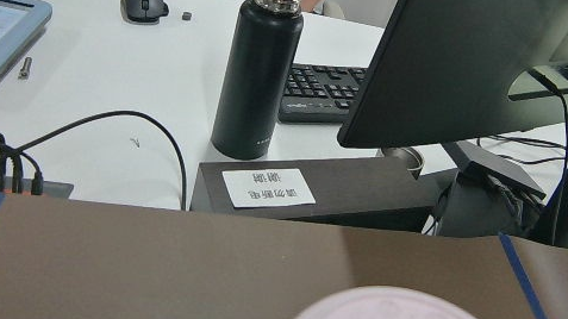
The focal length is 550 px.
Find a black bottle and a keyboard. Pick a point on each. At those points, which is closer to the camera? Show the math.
Black bottle: at (270, 20), depth ≈ 56.7 cm
Keyboard: at (320, 92), depth ≈ 80.0 cm
Compare the depths: 56.7 < 80.0
Answer: black bottle
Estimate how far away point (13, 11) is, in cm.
73.0
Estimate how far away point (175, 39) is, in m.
0.851
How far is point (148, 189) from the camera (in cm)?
56.7
